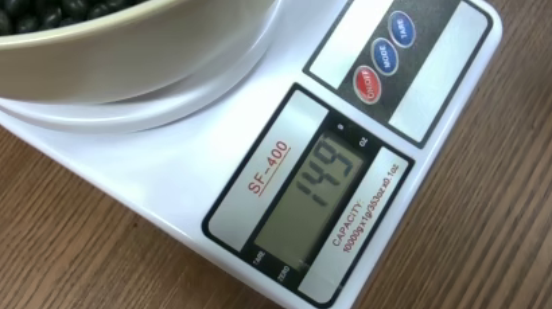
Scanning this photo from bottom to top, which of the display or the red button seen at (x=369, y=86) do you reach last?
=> The red button
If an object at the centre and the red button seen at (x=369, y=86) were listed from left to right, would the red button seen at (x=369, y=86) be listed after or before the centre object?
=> After
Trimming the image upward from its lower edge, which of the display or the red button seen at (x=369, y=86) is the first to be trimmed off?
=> The display
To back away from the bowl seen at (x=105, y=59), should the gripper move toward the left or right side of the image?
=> Right
